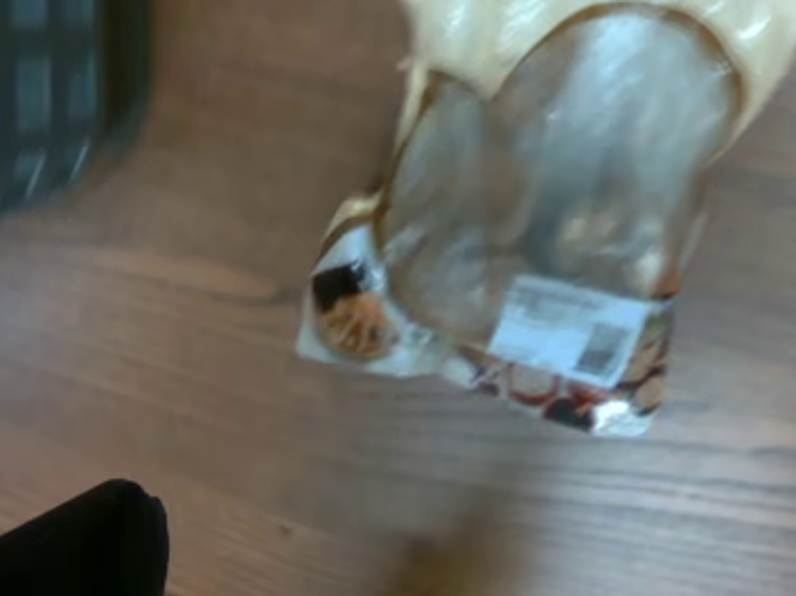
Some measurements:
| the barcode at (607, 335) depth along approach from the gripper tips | 5.9 inches |
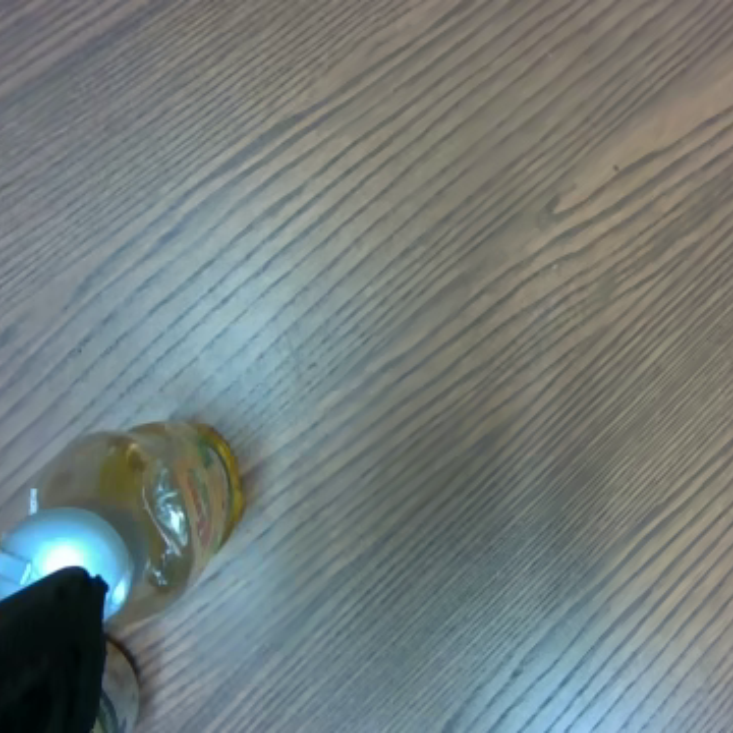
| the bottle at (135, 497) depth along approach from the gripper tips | 3.3 inches |
